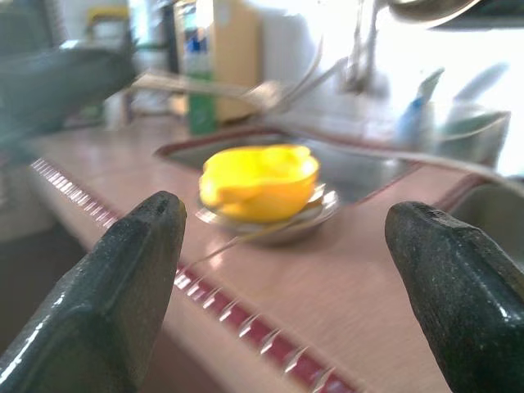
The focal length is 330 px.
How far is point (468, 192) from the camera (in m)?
0.412
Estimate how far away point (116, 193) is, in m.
0.413
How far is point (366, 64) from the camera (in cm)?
66.1
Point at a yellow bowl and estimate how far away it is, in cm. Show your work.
Position in the image: (251, 183)
Opposite edges: (200, 183), (314, 183)
Size in pixels = 314 - 200 = 114 px
True size ~ 10.3 cm
Depth = focal length * true size / size in pixels = 330 * 10.3 / 114 = 29.8 cm
